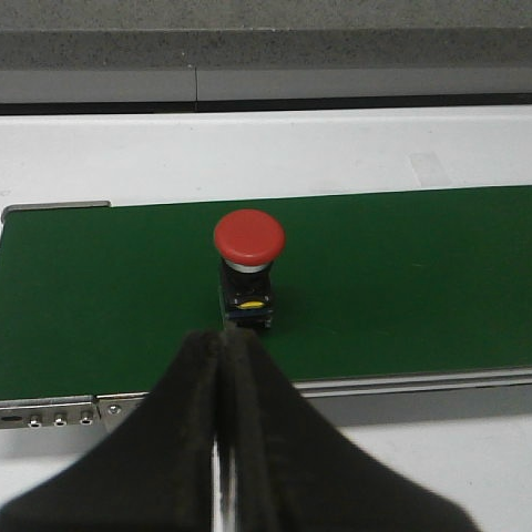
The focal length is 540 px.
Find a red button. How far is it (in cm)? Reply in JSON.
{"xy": [251, 238], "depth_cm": 28.1}
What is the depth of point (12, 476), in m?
0.346
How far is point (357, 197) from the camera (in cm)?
41.2
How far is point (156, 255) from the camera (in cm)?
37.6
